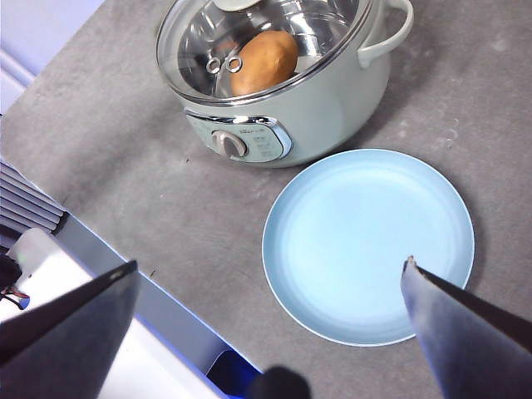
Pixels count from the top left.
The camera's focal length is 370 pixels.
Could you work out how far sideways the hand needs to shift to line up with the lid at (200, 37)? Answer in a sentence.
To line the gripper up with the lid at (200, 37), it needs to move 8.7 centimetres to the left.
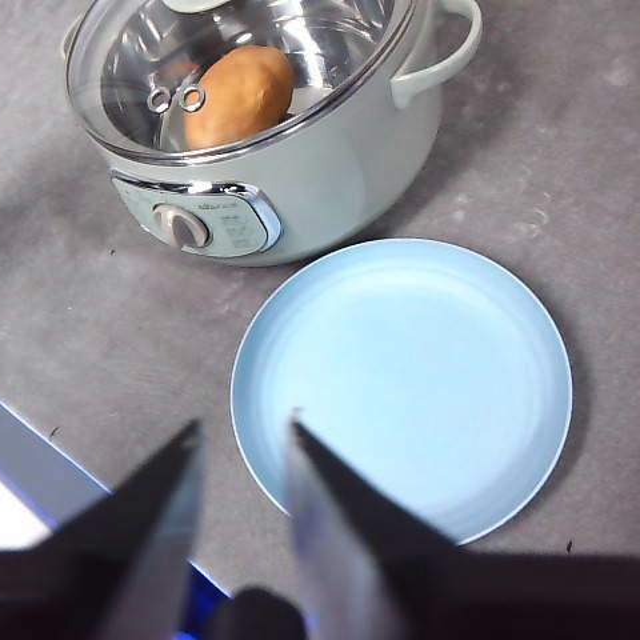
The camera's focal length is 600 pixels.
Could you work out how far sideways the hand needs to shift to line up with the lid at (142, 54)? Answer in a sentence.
To line the gripper up with the lid at (142, 54), it needs to move 7.8 centimetres to the left.
